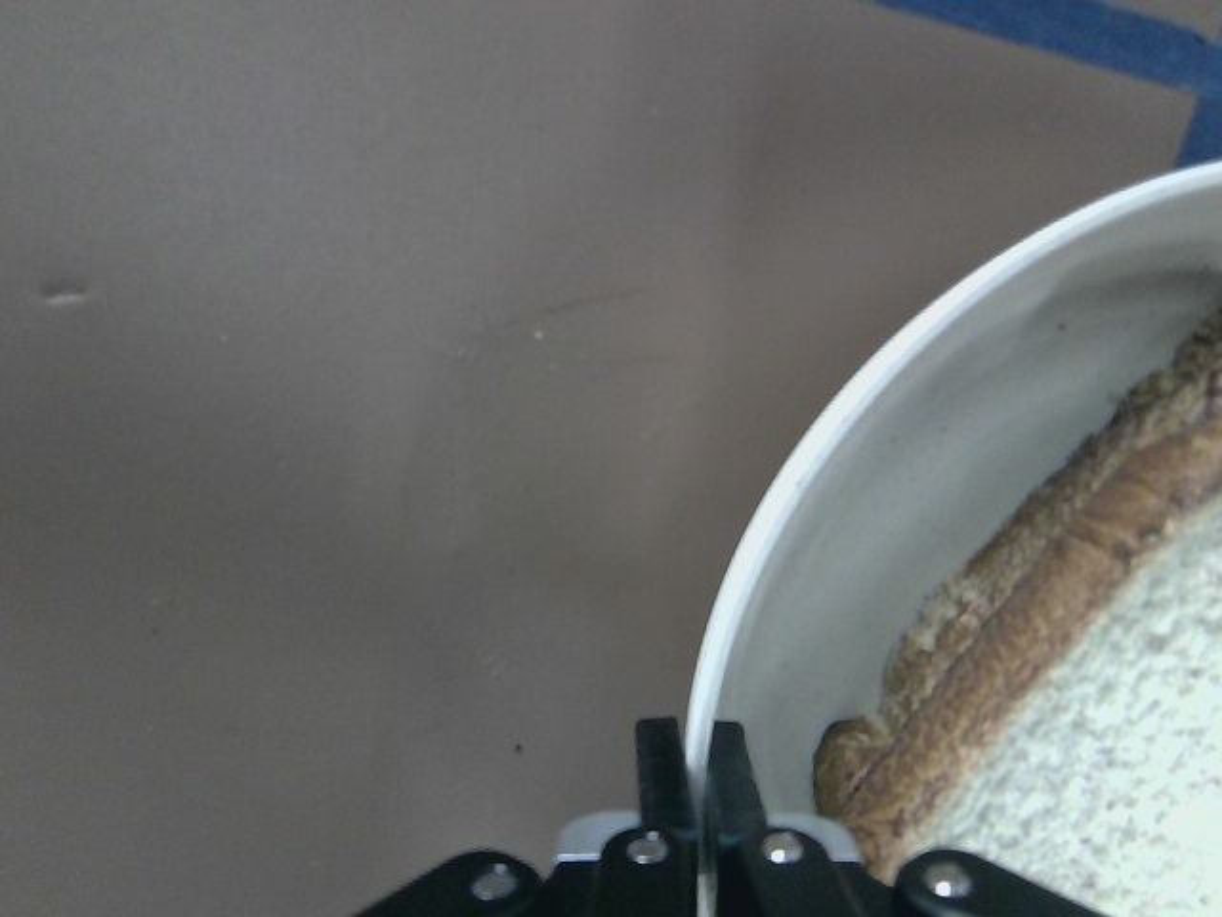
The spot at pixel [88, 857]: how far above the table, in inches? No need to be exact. 0
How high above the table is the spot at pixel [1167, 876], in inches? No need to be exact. 2
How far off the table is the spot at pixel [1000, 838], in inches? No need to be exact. 2
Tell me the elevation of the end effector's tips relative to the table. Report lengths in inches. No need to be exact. 2
